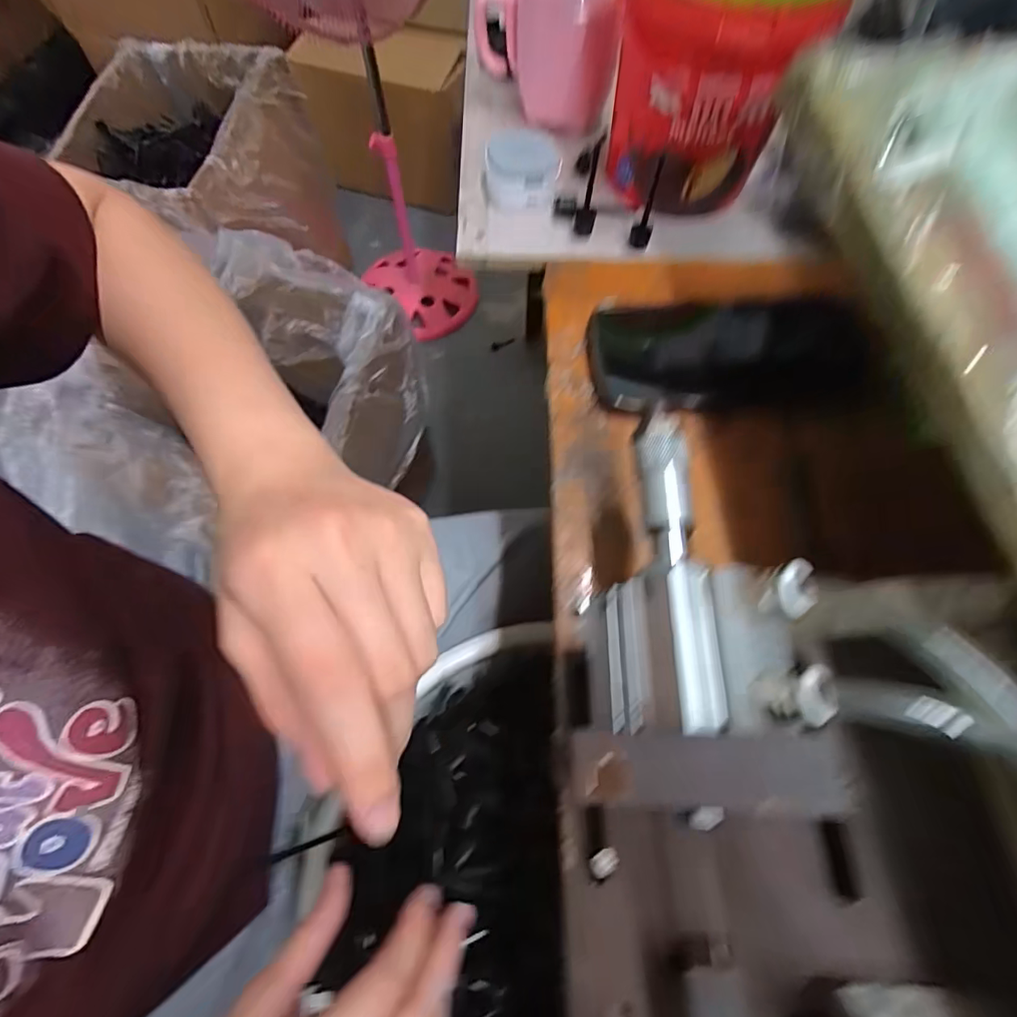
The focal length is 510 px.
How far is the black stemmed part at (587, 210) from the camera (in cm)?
35.4
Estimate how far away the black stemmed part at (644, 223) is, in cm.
34.9
